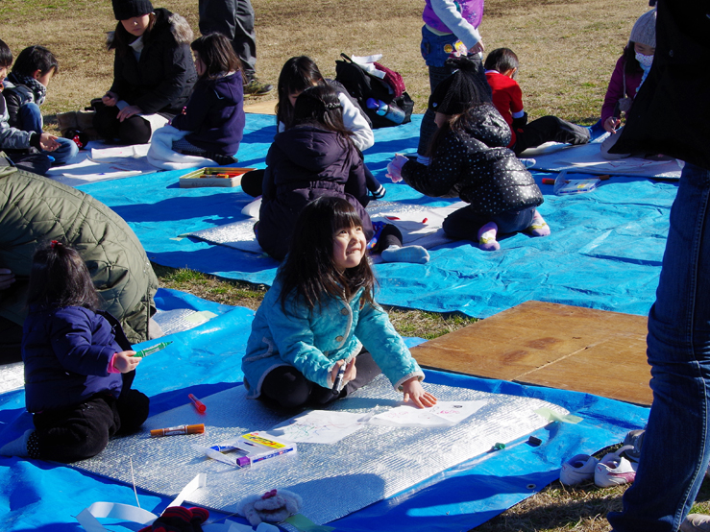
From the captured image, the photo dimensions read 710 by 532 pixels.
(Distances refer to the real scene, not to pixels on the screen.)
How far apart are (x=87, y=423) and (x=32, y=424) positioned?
1.36 feet

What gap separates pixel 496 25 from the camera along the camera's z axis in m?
16.5

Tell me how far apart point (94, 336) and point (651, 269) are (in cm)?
293

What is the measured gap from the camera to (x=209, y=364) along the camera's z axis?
11.7 ft

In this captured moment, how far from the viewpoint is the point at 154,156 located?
7.09 meters

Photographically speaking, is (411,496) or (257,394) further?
(257,394)

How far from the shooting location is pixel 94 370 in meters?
2.66

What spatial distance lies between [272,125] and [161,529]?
6.70m

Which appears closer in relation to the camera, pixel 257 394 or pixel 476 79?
pixel 257 394

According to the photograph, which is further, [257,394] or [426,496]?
[257,394]

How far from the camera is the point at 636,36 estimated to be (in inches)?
246

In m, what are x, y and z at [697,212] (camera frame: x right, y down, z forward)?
(0.70, -0.11, 1.73)

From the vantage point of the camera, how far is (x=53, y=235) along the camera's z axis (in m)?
3.53

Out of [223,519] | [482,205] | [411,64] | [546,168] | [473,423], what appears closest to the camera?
[223,519]

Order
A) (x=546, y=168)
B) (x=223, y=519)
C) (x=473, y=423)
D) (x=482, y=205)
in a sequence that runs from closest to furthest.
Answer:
1. (x=223, y=519)
2. (x=473, y=423)
3. (x=482, y=205)
4. (x=546, y=168)

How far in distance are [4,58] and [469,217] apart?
3076mm

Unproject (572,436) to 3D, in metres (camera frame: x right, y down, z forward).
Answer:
(0.70, 0.55, 2.69)

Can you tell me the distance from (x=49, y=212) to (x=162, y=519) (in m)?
1.79

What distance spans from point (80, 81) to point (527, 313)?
9.83m

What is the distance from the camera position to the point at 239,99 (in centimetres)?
684

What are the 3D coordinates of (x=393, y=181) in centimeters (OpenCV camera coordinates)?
(28, -62, 616)

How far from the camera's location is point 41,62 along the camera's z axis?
646 cm

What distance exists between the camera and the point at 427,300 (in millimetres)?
4196
